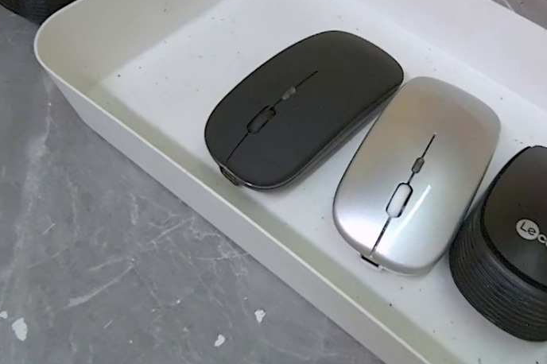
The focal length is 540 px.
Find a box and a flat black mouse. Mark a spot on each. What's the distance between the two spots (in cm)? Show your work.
Box: at (56, 42), depth ≈ 25.8 cm
Flat black mouse: at (302, 108), depth ≈ 26.9 cm
Difference across the image ≈ 12.1 cm
Depth difference = 26.9 - 25.8 = 1.1 cm
Total distance = √(difference across the image² + depth difference²) = √(12.1² + 1.1²) = 12.1 cm
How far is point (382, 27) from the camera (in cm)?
35.0
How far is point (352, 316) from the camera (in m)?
0.206
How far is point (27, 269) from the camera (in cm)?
21.9
